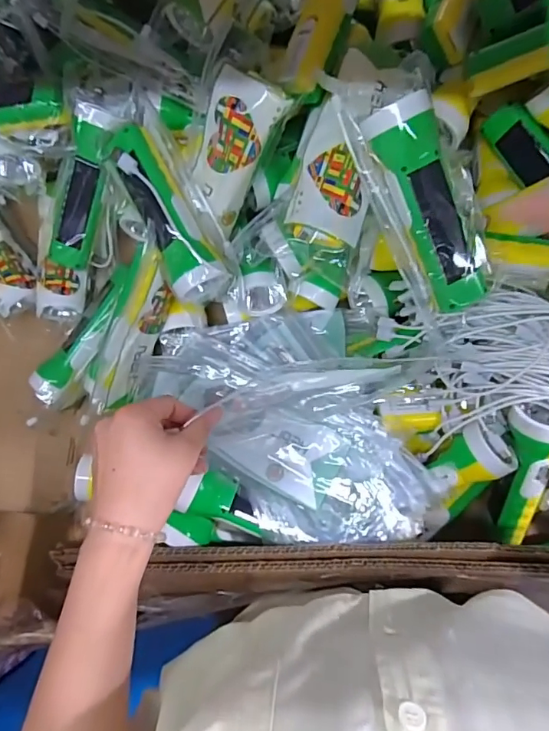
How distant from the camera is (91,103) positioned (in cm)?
45.3

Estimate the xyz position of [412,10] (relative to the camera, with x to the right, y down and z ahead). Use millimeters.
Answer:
(128, -329, 443)

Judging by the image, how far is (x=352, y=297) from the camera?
51.2cm

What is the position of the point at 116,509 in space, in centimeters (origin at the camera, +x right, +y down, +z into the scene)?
(-9.9, 9.0, 30.0)

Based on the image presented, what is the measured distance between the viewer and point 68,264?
1.723ft

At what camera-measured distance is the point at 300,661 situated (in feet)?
0.831

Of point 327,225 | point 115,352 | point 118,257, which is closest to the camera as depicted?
point 327,225

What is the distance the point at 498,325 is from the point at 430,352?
0.059m

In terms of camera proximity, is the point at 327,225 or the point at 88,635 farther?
the point at 327,225

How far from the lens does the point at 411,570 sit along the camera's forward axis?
390mm

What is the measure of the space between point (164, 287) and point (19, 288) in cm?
19.4

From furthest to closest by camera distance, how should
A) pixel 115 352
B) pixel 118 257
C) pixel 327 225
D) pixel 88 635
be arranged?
pixel 118 257
pixel 115 352
pixel 327 225
pixel 88 635

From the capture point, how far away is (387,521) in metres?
0.443

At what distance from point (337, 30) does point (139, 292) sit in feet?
0.946

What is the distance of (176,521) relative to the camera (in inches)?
17.67

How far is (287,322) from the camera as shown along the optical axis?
0.495 metres

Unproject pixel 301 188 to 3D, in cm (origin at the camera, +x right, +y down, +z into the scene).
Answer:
(2.2, -14.2, 38.4)

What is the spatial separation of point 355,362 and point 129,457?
0.782 feet

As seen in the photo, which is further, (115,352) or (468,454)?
(115,352)

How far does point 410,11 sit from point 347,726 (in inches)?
21.48

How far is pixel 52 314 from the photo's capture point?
0.545 m

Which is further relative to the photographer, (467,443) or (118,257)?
(118,257)

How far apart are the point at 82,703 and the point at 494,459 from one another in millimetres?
341
